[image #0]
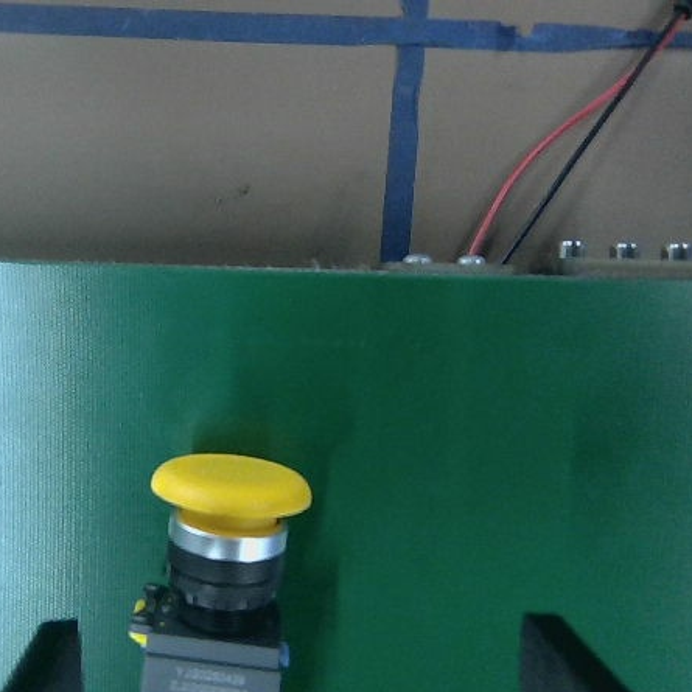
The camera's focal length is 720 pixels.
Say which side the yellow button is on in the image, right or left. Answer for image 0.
left
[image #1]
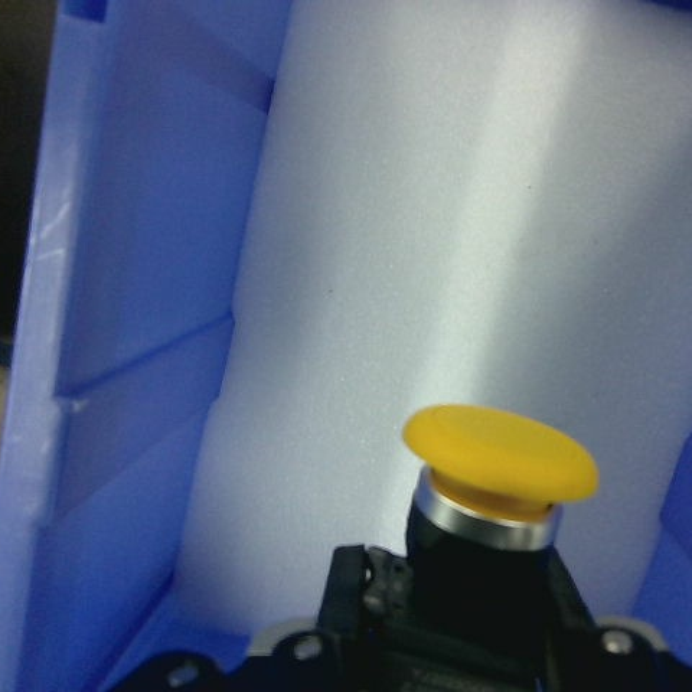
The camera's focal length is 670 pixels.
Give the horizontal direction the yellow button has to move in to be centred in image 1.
left
